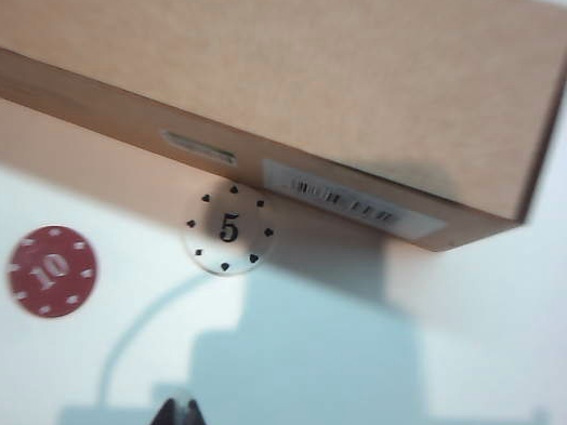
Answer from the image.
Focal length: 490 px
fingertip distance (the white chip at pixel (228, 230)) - 111 millimetres
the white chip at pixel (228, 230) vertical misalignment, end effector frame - 32 millimetres down
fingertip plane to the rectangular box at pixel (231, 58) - 82 millimetres
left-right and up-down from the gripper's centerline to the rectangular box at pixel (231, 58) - 8 millimetres right, 45 millimetres up
